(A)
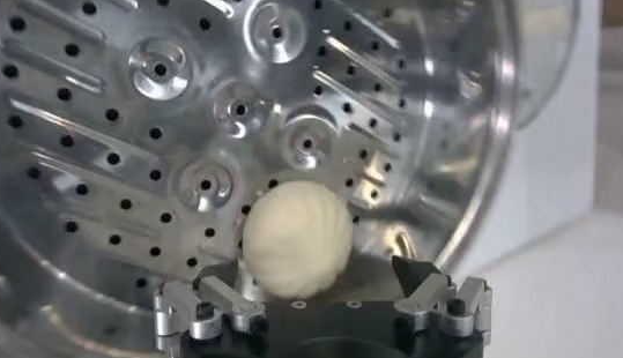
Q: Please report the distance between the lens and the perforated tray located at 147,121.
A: ~8.3 in.
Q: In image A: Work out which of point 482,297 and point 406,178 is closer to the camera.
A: Point 482,297.
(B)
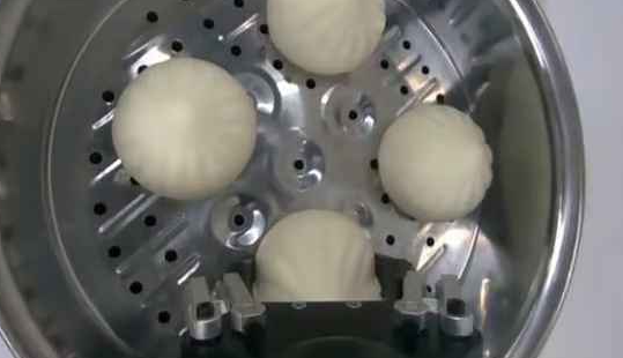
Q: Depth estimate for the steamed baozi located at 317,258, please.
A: ~9.0 in.
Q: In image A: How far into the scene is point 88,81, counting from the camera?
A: ~7.7 in.
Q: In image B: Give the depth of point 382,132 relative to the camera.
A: ~10.0 in.
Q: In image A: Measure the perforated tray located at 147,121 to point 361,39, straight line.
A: ~5.6 in.
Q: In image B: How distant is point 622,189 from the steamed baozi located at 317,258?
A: ~14.1 in.
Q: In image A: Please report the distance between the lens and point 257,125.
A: ~9.3 in.
